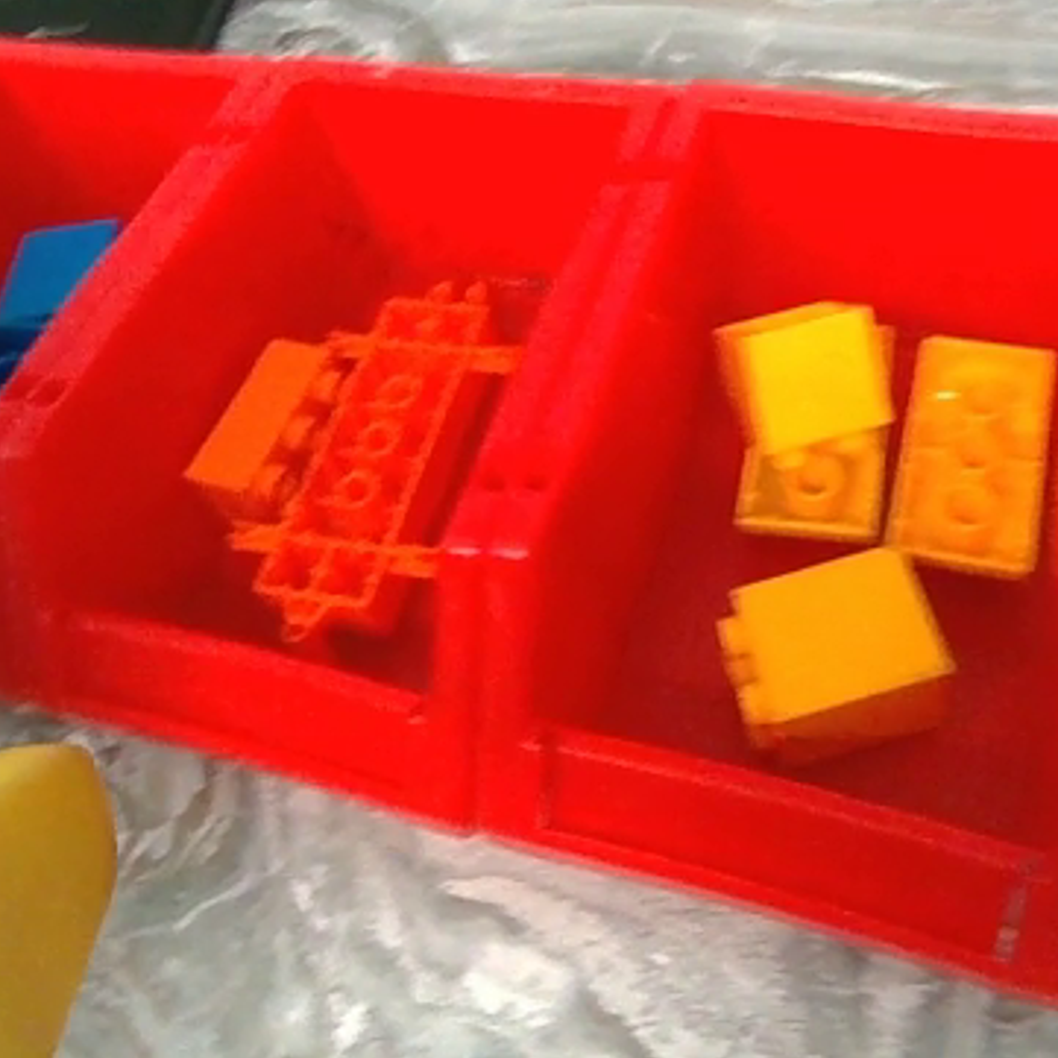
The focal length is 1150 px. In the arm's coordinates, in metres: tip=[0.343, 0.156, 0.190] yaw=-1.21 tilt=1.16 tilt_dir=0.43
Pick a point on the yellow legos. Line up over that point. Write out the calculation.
Yellow legos: pixel (851, 496)
Going straight down, the gripper lands: below the image
Error right in the image ≈ 0.023 m
Error up in the image ≈ 0.123 m
Image right, in the arm's axes = (cos(yaw), sin(yaw)) = (cos(-1.21), sin(-1.21)) = (0.353, -0.936)
Image up, in the arm's axes = (-sin(yaw), cos(yaw)) = (0.936, 0.353)
Move = error right × image right + error up × image up = 0.023 × (0.353, -0.936) + 0.123 × (0.936, 0.353) = (0.123, 0.022) m
Target = tip + move = (0.343, 0.156) + (0.123, 0.022) = (0.466, 0.178) m
Length of the move = √(0.123² + 0.022²) = 0.125 m
Lined up before the move (within 0.02 m)? 0.125 ≥ 0.02, so no
